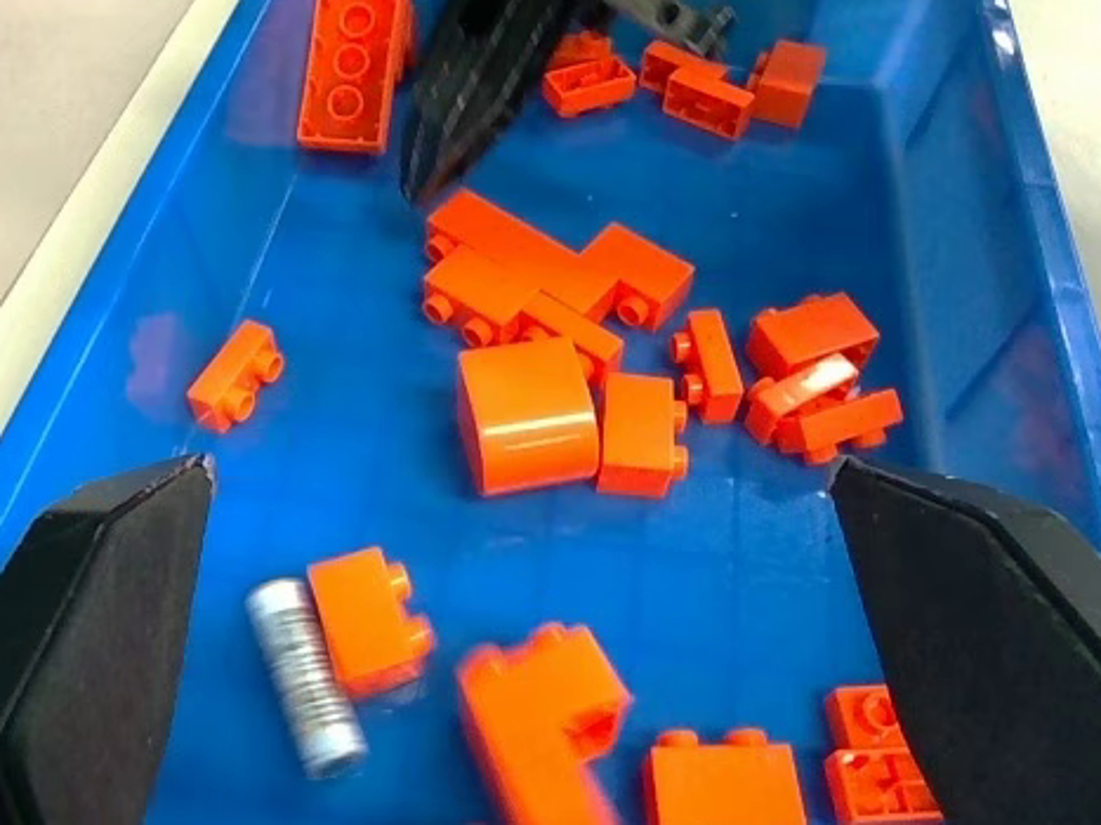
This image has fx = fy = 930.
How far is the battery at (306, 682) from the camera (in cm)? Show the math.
Real span ≈ 4.5 cm
Opposite edges: (267, 581), (340, 770)
Apparent span = √((340 - 267)² + (770 - 581)²) = 203 px
Distance from the camera = focal length · real span / apparent span = 930 · 4.5 / 203 = 20.6 cm
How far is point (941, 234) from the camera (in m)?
0.263
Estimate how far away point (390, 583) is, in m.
0.212
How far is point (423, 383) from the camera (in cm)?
25.8
